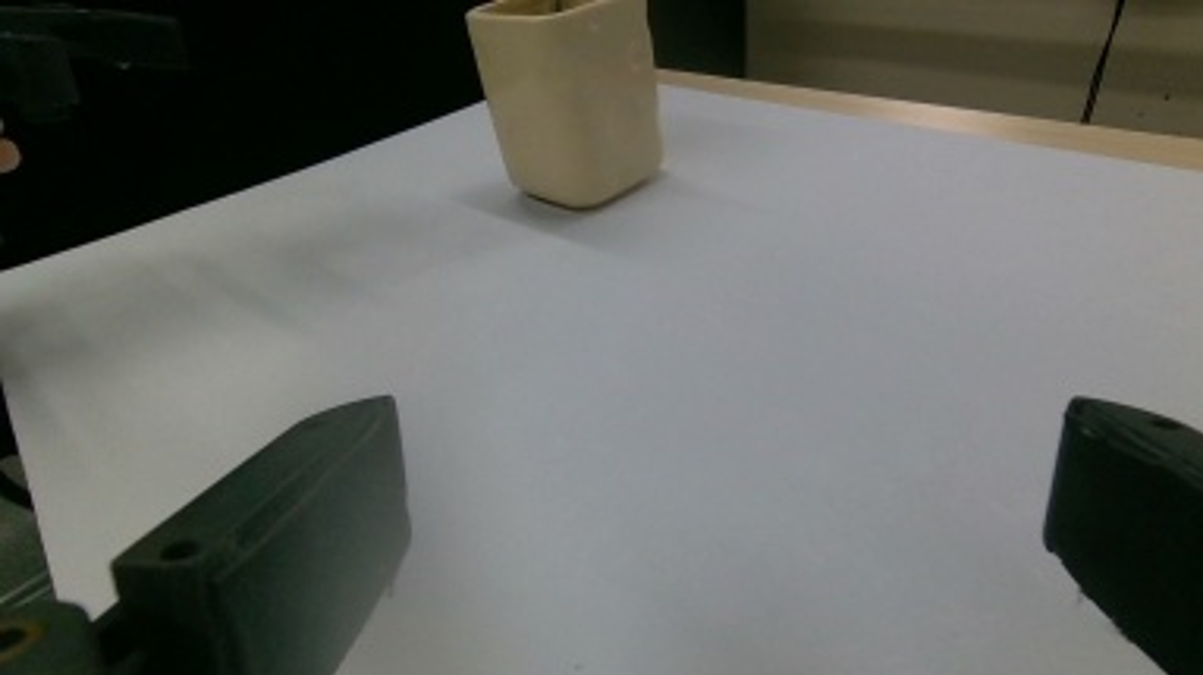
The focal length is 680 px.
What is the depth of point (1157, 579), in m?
0.07
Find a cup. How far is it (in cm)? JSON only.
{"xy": [570, 98], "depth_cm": 36.8}
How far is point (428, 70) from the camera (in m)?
0.89
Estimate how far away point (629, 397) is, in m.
0.27
